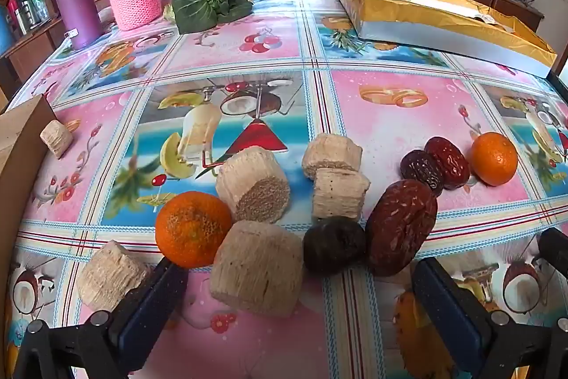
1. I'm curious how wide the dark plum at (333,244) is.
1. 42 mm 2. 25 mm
2
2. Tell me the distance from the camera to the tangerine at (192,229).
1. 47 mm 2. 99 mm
2
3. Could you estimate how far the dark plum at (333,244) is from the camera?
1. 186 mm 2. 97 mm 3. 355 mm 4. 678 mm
2
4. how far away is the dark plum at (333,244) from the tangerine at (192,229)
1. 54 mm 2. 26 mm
1
